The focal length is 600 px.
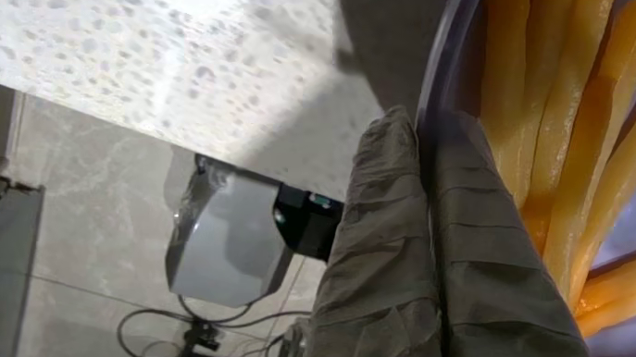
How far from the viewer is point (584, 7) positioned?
0.476 ft

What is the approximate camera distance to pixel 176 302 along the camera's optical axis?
1.381 m

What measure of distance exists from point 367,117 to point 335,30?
33 millimetres

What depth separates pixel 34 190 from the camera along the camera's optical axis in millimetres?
1247

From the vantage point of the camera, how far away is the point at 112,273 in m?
1.351

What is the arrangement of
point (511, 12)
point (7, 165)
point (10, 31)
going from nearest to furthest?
point (511, 12) → point (10, 31) → point (7, 165)

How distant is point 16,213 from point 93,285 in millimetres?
280

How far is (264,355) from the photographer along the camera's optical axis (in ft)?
4.713

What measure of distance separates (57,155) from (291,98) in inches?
43.73

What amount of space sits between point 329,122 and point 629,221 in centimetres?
10.7

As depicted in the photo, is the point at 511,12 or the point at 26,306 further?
the point at 26,306

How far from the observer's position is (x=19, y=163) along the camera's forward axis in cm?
121.4

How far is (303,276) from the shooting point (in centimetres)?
130.0

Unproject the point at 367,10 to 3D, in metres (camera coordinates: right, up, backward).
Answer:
(0.016, 0.053, -0.188)

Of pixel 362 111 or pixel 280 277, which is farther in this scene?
pixel 280 277

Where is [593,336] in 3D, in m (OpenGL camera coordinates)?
(0.094, -0.054, -0.199)

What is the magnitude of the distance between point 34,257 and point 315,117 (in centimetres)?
130.2

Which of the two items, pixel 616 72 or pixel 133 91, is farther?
pixel 133 91

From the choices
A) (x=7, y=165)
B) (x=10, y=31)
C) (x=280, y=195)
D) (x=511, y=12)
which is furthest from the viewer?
(x=7, y=165)

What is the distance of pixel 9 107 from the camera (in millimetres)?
1148

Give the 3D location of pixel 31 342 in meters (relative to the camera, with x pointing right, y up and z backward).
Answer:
(-0.679, -0.390, -1.485)

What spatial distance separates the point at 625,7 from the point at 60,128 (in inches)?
45.49

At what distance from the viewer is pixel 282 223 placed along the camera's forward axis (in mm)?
976
